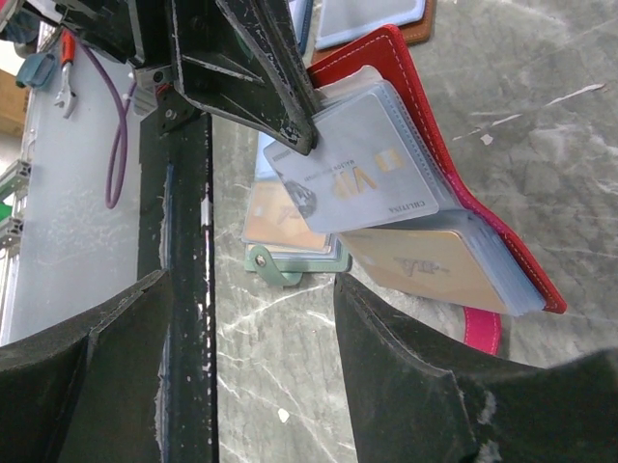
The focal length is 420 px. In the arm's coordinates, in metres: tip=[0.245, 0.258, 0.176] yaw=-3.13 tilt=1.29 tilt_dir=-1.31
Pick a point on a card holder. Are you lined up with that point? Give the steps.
Card holder: pixel (379, 50)
Where the gripper would land if lowered straight down: (424, 321)
Offset right in the picture ≈ 0.052 m, ignoring height (the point only appears left of the landing spot because of the viewpoint)
Offset up in the picture ≈ 0.079 m
Picture right, in the arm's axes = (cos(yaw), sin(yaw)) = (cos(-3.13), sin(-3.13)) = (-1.000, -0.012)
Picture up, in the arm's axes = (-sin(yaw), cos(yaw)) = (0.012, -1.000)
Move = offset right · picture right + offset up · picture up = 0.052 · (-1.000, -0.012) + 0.079 · (0.012, -1.000) = (-0.051, -0.080) m
Goal = tip + move = (0.245, 0.258) + (-0.051, -0.080) = (0.194, 0.178) m
Length of the move = √((-0.051)² + (-0.080)²) = 0.095 m
Lined up (within 0.02 m)? 0.095 ≥ 0.02, so no
